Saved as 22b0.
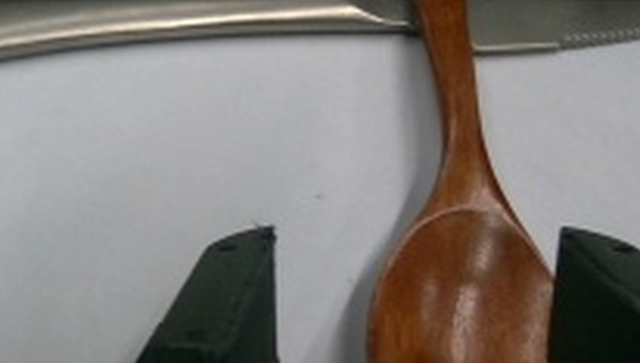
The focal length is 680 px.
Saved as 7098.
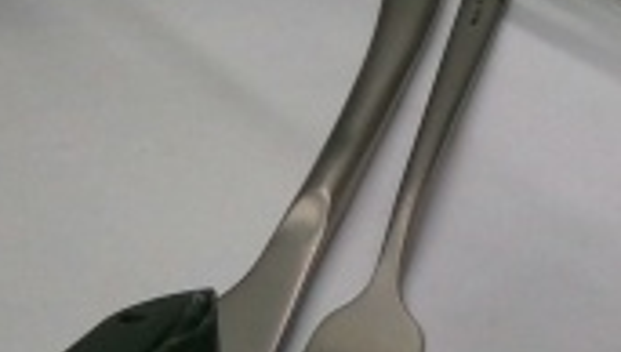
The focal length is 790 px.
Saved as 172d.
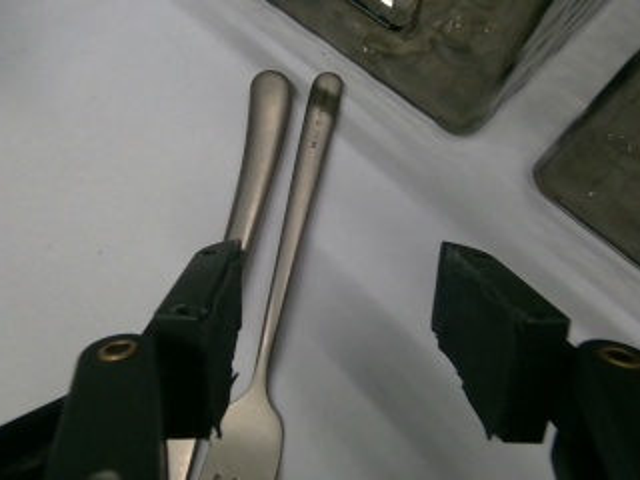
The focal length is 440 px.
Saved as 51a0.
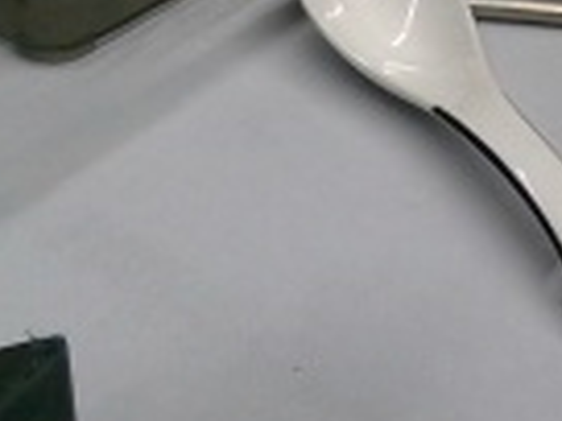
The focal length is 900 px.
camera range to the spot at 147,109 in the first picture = 15.7 centimetres
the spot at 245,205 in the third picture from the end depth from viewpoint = 18.9 centimetres
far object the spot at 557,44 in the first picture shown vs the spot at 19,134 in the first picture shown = the spot at 557,44 in the first picture shown
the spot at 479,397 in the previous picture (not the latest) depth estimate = 8.3 centimetres
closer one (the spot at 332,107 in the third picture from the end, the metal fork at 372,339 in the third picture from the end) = the metal fork at 372,339 in the third picture from the end
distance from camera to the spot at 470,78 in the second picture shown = 20.3 centimetres
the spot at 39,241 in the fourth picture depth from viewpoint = 18.4 centimetres
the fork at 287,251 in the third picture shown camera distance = 15.8 centimetres
